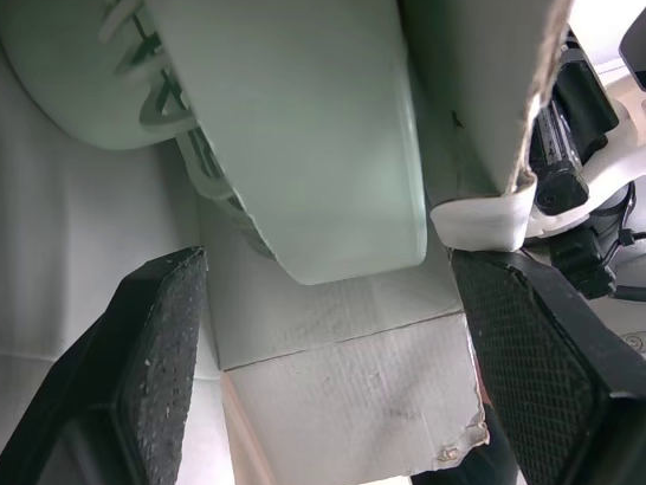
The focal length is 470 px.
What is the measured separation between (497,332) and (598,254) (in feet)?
0.39

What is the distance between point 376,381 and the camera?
0.14 m

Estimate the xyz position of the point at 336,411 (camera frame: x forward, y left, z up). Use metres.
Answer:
(0.145, -0.004, -0.051)

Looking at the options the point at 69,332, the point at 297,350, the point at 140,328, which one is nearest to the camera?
the point at 140,328

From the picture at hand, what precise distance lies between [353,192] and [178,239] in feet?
0.26

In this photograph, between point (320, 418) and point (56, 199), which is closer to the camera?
point (56, 199)

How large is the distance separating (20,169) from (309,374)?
0.305ft

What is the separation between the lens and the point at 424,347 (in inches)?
5.41

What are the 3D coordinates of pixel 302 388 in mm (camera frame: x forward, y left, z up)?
(142, 6, -44)

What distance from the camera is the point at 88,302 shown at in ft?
0.33

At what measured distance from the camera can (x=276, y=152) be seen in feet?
0.23

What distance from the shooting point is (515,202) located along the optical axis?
7.8cm

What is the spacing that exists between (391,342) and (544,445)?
7.1 cm

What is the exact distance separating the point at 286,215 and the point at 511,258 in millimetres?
39

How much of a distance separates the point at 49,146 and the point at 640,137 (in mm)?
160

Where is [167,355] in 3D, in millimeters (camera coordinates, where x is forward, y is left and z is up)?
(75, 25, -18)

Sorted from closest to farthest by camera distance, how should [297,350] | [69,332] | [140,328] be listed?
[140,328]
[69,332]
[297,350]

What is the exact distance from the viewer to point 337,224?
8.3 cm

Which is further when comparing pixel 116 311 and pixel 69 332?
pixel 69 332

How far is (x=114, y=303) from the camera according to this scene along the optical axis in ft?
0.24

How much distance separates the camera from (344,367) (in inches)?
5.50

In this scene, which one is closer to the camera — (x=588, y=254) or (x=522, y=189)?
(x=522, y=189)

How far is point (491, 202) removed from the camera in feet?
0.26
